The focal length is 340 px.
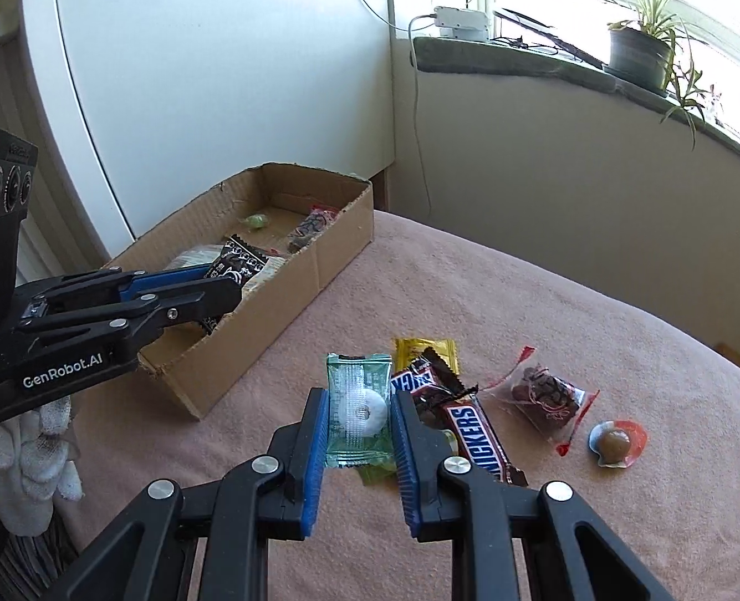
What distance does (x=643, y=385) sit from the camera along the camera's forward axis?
8.20 inches

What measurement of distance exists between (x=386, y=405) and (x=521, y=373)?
138mm

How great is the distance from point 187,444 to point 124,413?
73mm

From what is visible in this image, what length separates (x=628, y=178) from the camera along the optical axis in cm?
48.5

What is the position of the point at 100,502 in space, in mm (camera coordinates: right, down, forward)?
(-195, 146, 156)

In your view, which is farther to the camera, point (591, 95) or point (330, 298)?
point (591, 95)

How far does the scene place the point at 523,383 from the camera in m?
0.206

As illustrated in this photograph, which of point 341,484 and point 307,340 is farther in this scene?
point 307,340

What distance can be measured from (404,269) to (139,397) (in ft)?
0.854

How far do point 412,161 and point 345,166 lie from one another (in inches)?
7.52

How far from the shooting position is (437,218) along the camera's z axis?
81.1cm

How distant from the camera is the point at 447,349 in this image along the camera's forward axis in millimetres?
247

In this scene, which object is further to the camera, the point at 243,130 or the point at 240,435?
the point at 243,130

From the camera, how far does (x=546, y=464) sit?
183mm

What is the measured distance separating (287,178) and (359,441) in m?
0.336

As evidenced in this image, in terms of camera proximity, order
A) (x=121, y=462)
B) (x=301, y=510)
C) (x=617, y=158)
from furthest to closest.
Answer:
(x=617, y=158) > (x=121, y=462) > (x=301, y=510)

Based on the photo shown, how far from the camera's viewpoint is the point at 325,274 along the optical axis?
0.292 meters

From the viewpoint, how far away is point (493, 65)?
51.4cm

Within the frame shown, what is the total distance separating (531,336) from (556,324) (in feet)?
0.100

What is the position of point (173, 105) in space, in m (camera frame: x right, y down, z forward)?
(-0.230, -0.237, 0.309)

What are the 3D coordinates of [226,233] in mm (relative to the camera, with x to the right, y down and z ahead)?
(-166, -79, 367)

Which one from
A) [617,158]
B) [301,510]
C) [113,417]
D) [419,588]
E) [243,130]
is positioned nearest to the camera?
[301,510]

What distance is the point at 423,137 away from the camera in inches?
27.43
